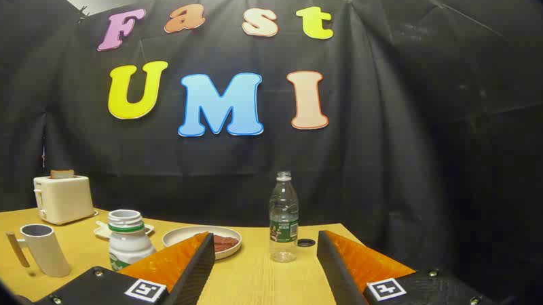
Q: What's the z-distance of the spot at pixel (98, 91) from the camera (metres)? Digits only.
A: 0.962
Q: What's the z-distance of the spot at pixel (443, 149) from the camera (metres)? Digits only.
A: 0.635
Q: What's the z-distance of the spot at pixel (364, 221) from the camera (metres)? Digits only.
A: 0.881
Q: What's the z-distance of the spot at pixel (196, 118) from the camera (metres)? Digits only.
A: 0.929
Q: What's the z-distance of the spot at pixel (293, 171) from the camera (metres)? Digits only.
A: 0.950
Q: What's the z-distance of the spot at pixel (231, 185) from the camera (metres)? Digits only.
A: 0.931
